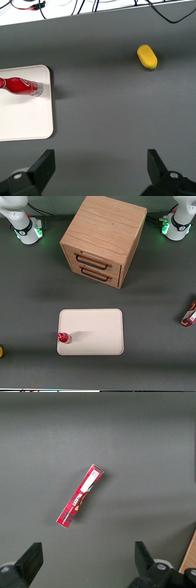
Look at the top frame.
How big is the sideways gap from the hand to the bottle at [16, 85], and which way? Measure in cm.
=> 25.9 centimetres to the left
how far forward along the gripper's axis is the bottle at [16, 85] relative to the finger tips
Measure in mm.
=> 304 millimetres
